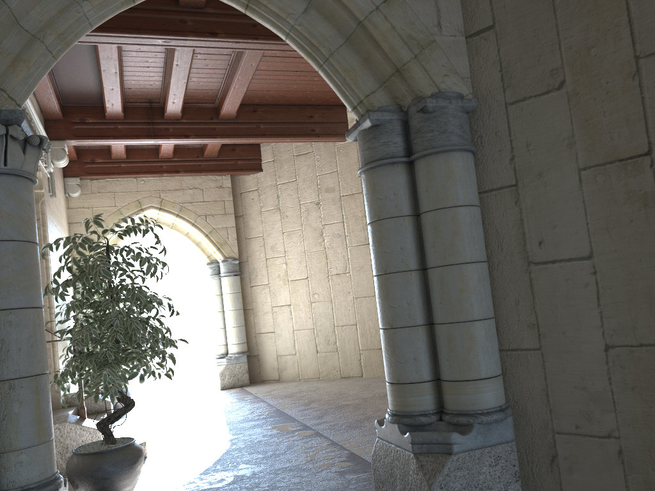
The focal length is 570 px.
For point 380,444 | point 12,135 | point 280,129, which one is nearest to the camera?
point 12,135

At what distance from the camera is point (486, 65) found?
95.1 inches

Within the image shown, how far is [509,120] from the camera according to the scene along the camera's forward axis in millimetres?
2356

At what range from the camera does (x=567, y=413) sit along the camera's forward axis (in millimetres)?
2230

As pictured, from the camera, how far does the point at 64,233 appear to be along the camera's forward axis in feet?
22.0

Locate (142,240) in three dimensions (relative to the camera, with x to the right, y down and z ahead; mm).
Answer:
(-3022, -521, 9279)

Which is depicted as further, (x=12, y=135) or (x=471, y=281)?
(x=471, y=281)

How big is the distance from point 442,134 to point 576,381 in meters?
1.11

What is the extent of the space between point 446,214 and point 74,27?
1.58 metres

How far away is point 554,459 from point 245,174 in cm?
648

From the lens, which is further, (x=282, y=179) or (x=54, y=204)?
(x=282, y=179)

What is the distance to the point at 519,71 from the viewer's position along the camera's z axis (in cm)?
232

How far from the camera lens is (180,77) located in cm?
512

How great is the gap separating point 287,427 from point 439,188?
297cm

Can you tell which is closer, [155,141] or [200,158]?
[155,141]

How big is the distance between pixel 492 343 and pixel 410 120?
38.8 inches

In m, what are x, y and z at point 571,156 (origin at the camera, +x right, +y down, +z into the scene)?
(0.94, -0.45, 2.19)

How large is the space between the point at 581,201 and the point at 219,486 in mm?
2415

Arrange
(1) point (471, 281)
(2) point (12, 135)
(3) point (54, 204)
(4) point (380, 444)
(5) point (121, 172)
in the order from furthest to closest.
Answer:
(5) point (121, 172)
(3) point (54, 204)
(4) point (380, 444)
(1) point (471, 281)
(2) point (12, 135)

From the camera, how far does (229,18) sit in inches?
161

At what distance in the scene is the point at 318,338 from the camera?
24.8 feet

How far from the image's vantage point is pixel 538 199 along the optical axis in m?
2.28

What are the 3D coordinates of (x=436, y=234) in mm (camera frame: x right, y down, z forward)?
(444, -153, 2307)
